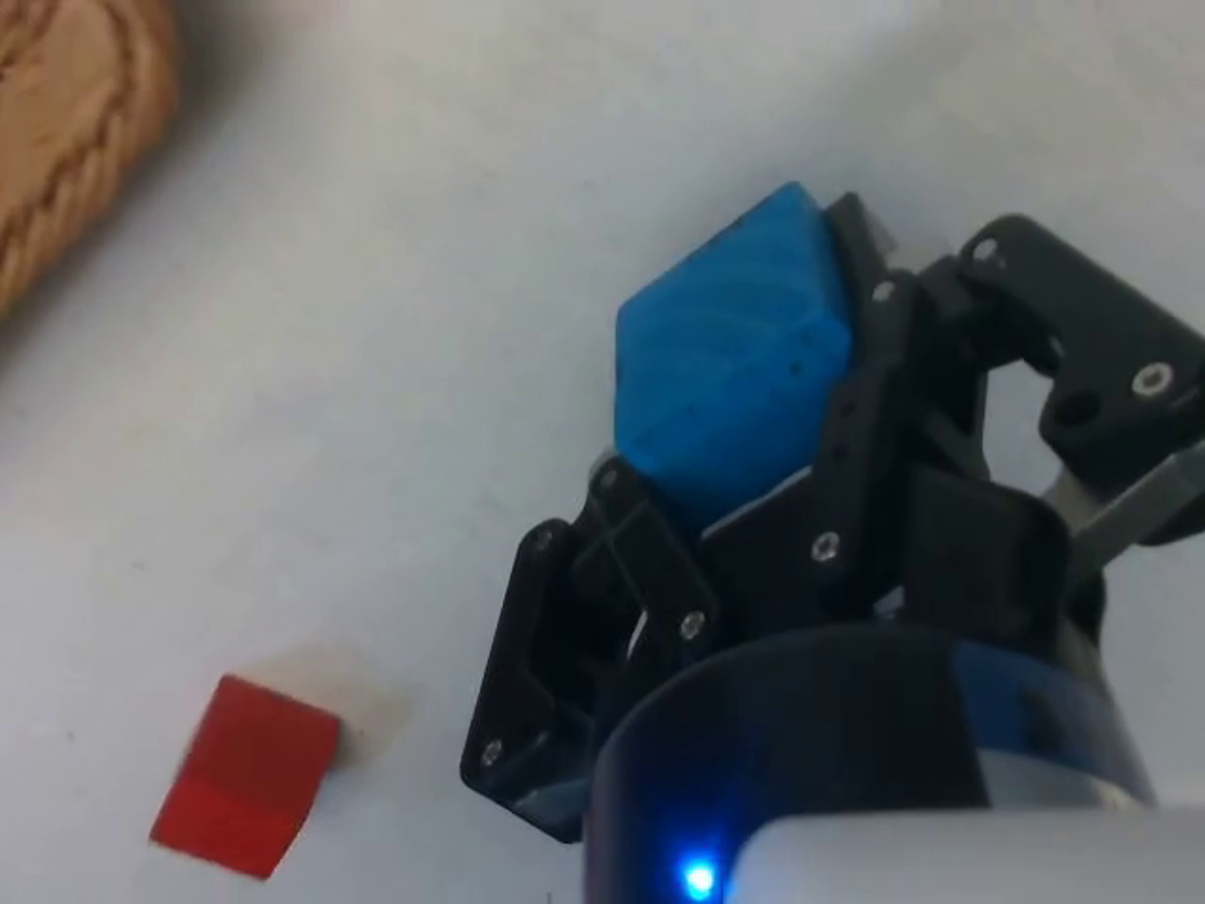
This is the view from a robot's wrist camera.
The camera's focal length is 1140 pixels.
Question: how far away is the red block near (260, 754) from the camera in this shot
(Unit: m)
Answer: 0.429

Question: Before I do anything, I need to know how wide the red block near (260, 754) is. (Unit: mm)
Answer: 48

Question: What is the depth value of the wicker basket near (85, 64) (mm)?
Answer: 232

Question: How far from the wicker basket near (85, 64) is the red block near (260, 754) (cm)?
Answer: 27.3

